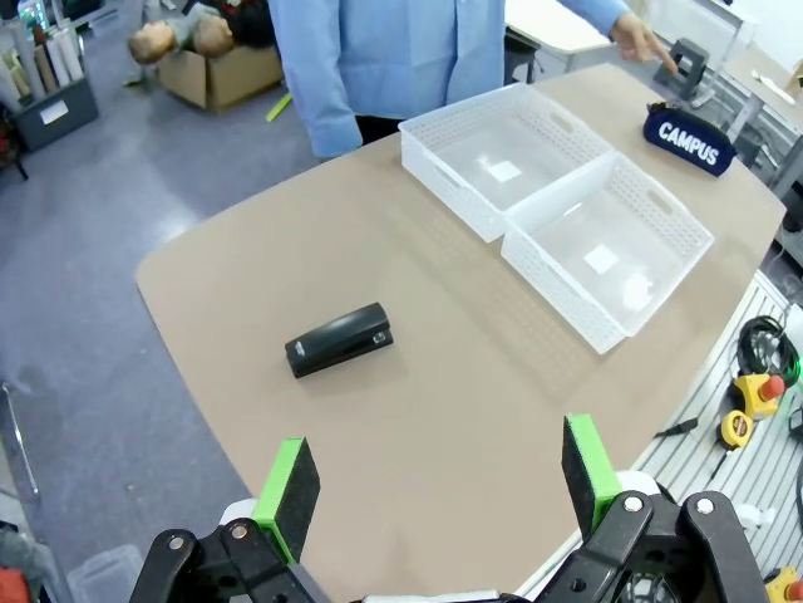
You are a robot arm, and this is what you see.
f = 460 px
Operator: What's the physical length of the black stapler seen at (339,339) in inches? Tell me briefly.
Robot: Measured end to end, the black stapler seen at (339,339) is approximately 4.5 inches.
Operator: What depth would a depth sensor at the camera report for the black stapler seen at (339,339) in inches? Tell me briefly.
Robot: The estimated depth of the black stapler seen at (339,339) from the camera is 18.8 inches.
